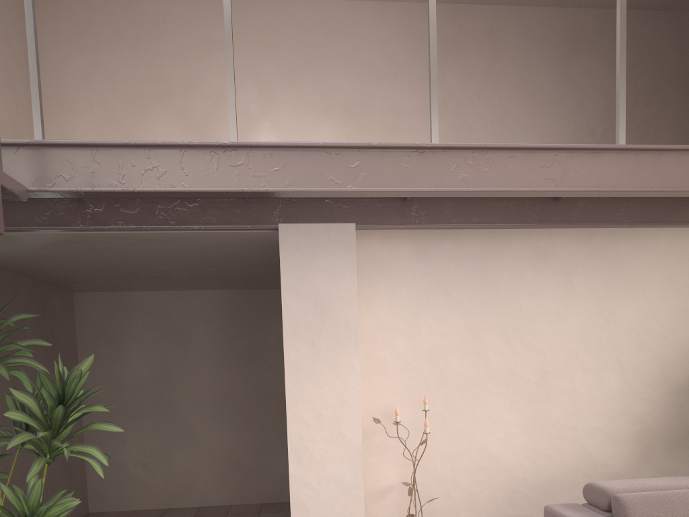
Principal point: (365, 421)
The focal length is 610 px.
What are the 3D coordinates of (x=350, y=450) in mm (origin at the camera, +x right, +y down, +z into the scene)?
(-77, 157, 3282)

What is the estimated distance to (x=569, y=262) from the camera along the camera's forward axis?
3512mm

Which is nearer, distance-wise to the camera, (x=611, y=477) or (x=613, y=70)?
(x=611, y=477)

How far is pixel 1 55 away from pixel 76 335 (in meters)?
2.18

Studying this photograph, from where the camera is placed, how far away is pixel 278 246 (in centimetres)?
373

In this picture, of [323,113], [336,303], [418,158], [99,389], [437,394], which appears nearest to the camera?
[418,158]

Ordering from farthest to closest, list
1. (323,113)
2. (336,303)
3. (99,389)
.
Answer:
(99,389) > (323,113) > (336,303)

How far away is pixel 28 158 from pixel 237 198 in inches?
40.9

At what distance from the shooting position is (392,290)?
342 centimetres

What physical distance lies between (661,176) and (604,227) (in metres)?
0.69

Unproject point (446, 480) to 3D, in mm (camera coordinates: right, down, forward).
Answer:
(472, 345, 3546)

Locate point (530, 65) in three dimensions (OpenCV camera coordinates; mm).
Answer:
(1407, -3028, 5191)

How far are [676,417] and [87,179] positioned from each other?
11.1 ft

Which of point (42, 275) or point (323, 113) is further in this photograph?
point (323, 113)

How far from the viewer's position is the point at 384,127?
510 cm

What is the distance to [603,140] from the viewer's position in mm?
5313

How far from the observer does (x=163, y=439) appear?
5.70 metres

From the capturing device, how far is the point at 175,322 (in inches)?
221

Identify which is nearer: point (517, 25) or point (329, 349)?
point (329, 349)

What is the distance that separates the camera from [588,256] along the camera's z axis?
352cm

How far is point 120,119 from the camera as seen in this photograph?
4871mm

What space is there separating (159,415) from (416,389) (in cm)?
312

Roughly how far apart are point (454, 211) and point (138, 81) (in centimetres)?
313
